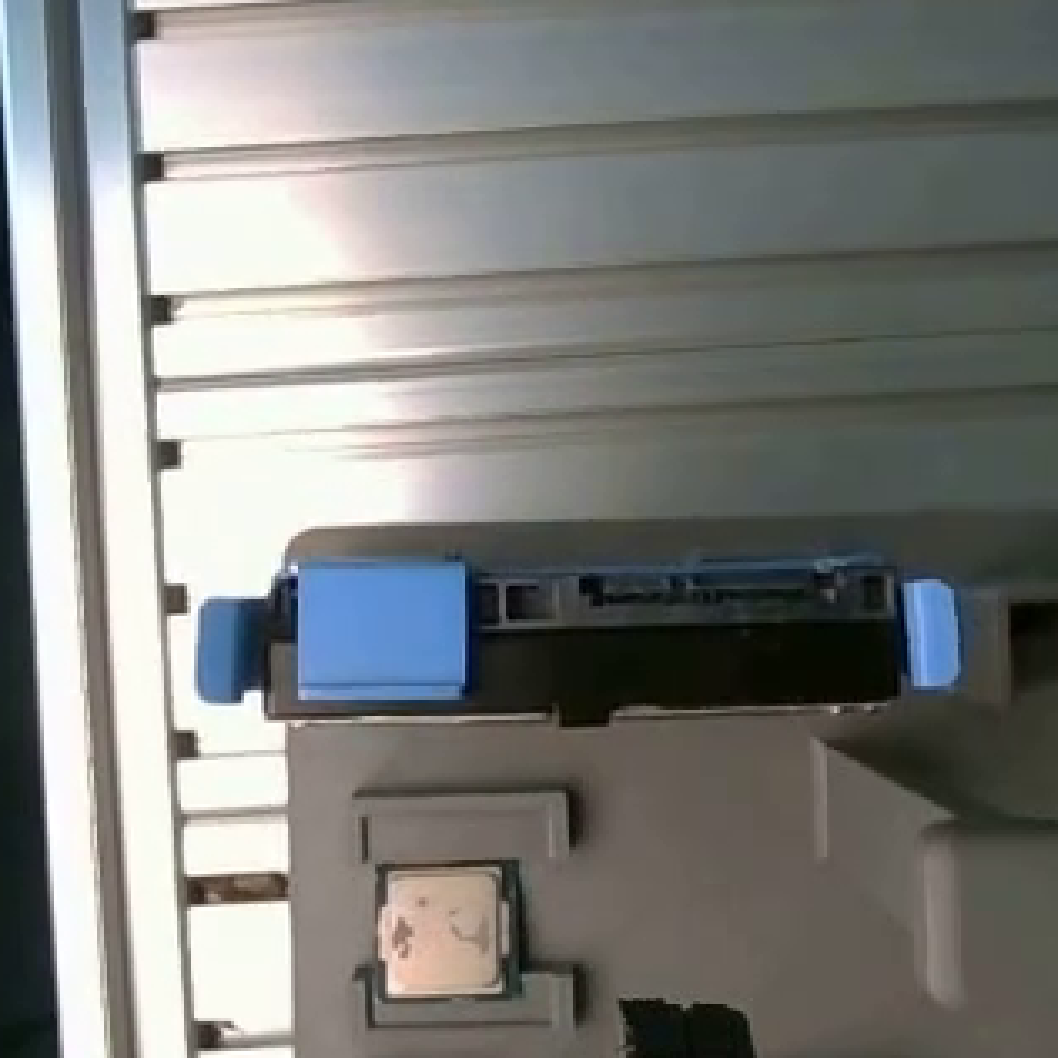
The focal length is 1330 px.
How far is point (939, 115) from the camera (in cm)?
36.9
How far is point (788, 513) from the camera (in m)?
0.365
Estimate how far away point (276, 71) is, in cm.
36.6
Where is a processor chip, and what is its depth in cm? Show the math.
Position in the image: (440, 912)
Endpoints: (443, 868), (443, 996)
Apparent size = 996 - 868 = 128 px
Actual size ≈ 3.2 cm
Distance = focal length * actual size / apparent size = 1330 * 3.2 / 128 = 33.2 cm
